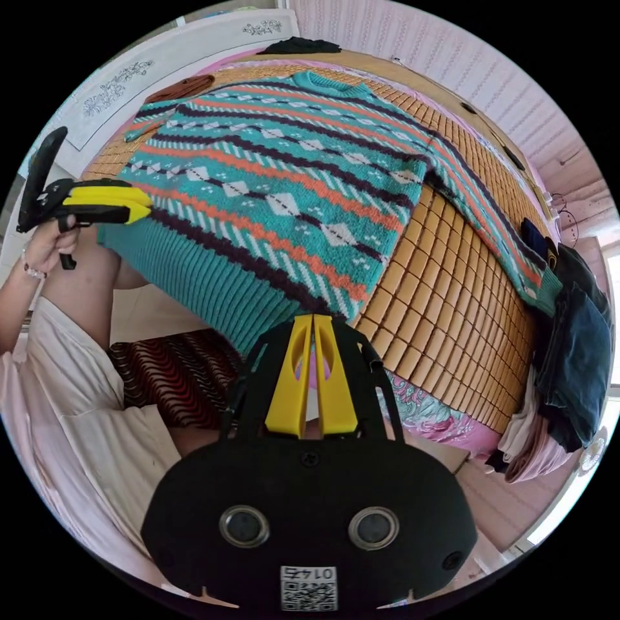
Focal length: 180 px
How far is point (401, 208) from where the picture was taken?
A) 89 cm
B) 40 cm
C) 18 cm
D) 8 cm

C)

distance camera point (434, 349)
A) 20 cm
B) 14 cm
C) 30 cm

A)

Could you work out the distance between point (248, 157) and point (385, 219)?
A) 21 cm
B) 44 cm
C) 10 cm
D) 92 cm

A)

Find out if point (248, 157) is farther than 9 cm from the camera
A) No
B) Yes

B)

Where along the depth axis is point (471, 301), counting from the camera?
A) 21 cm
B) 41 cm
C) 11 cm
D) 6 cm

A)

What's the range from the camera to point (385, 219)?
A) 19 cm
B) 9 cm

A)

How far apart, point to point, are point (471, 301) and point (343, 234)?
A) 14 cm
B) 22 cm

B)

